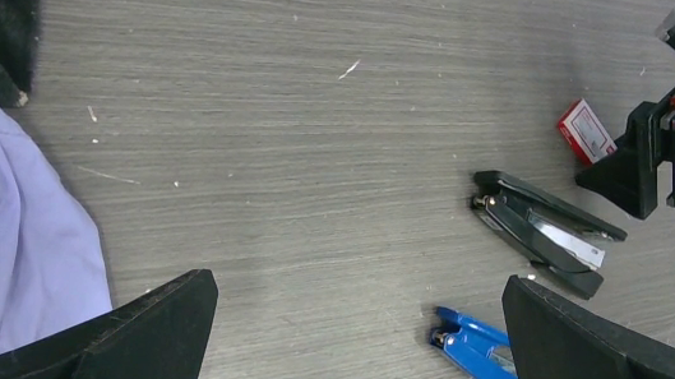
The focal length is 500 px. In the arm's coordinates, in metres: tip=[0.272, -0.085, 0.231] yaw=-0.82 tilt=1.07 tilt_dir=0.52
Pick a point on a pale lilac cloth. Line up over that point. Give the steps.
Pale lilac cloth: pixel (31, 274)
Where the gripper would land: (237, 287)
Error right in the image ~ -0.120 m
Error up in the image ~ 0.005 m
Image right, in the arm's axes = (cos(yaw), sin(yaw)) = (cos(-0.82), sin(-0.82)) = (0.682, -0.731)
Image up, in the arm's axes = (-sin(yaw), cos(yaw)) = (0.731, 0.682)
Move = error right * image right + error up * image up = -0.120 * (0.682, -0.731) + 0.005 * (0.731, 0.682) = (-0.078, 0.091) m
Target = tip + move = (0.272, -0.085) + (-0.078, 0.091) = (0.194, 0.006) m
Distance to move = sqrt((-0.078)**2 + 0.091**2) = 0.120 m
Lined up before moving (within 0.02 m)? 0.120 >= 0.02, so no
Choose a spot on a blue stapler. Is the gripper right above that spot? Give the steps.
Blue stapler: pixel (471, 343)
Where the gripper would land: (237, 287)
Error right in the image ~ 0.178 m
Error up in the image ~ -0.040 m
Image right, in the arm's axes = (cos(yaw), sin(yaw)) = (cos(-0.82), sin(-0.82)) = (0.682, -0.731)
Image up, in the arm's axes = (-sin(yaw), cos(yaw)) = (0.731, 0.682)
Move = error right * image right + error up * image up = 0.178 * (0.682, -0.731) + (-0.040) * (0.731, 0.682) = (0.092, -0.157) m
Target = tip + move = (0.272, -0.085) + (0.092, -0.157) = (0.364, -0.242) m
Distance to move = sqrt(0.092**2 + (-0.157)**2) = 0.182 m
Lined up (within 0.02 m)? 0.182 >= 0.02, so no
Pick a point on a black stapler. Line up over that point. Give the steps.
Black stapler: pixel (534, 220)
Where the gripper would land: (237, 287)
Error right in the image ~ 0.241 m
Error up in the image ~ 0.061 m
Image right, in the arm's axes = (cos(yaw), sin(yaw)) = (cos(-0.82), sin(-0.82)) = (0.682, -0.731)
Image up, in the arm's axes = (-sin(yaw), cos(yaw)) = (0.731, 0.682)
Move = error right * image right + error up * image up = 0.241 * (0.682, -0.731) + 0.061 * (0.731, 0.682) = (0.209, -0.135) m
Target = tip + move = (0.272, -0.085) + (0.209, -0.135) = (0.481, -0.220) m
Distance to move = sqrt(0.209**2 + (-0.135)**2) = 0.249 m
Lined up before moving (within 0.02 m)? 0.249 >= 0.02, so no
